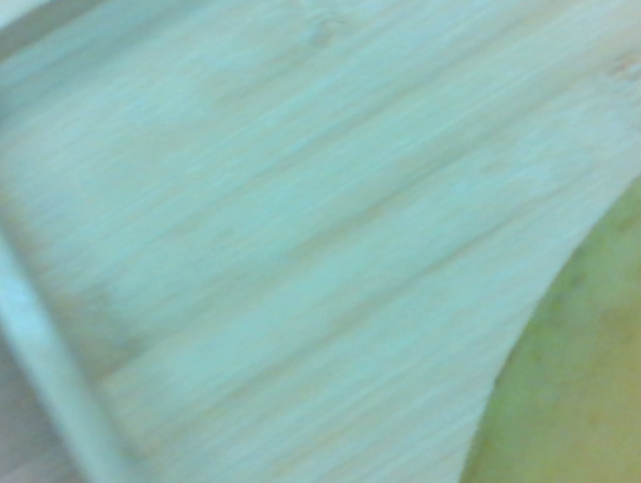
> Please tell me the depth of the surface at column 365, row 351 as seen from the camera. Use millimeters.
274 mm
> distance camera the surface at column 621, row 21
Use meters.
0.283 m
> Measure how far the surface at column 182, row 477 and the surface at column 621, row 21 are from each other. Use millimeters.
140 mm
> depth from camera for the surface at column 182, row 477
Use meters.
0.270 m
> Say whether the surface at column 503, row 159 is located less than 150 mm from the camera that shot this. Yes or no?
no
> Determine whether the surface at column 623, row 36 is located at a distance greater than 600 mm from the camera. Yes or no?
no
